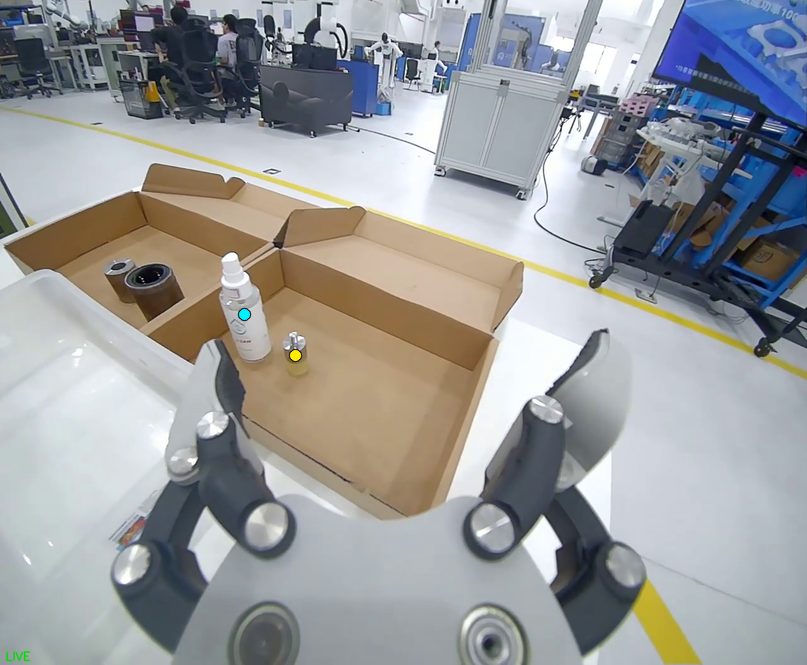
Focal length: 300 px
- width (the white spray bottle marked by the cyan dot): 3.9 cm
